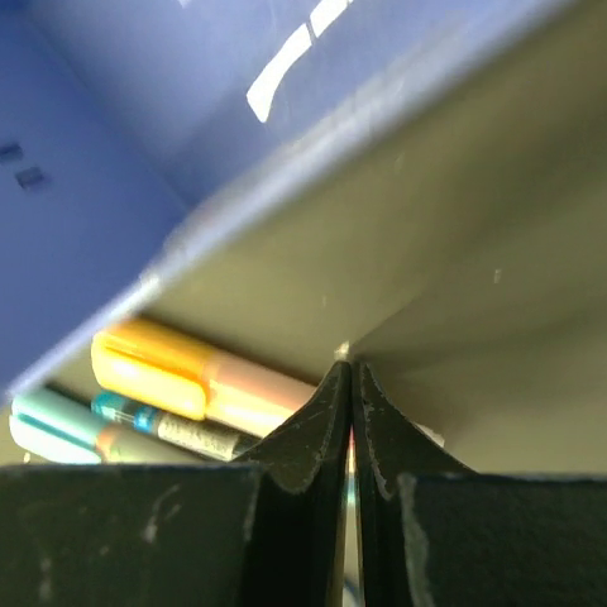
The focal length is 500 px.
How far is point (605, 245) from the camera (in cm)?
11.2
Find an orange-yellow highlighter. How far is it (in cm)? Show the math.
Pixel: (201, 380)
Edge pixels: (184, 416), (210, 347)
Span in the image = sqrt((210 - 184)^2 + (416 - 347)^2) = 74 px
True span ≈ 2.4 cm
Depth = focal length * true span / span in the image = 500 * 2.4 / 74 = 16.2 cm
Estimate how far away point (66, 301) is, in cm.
9.5
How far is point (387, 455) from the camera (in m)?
0.08
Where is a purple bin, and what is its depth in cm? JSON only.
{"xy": [86, 165], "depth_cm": 11.2}
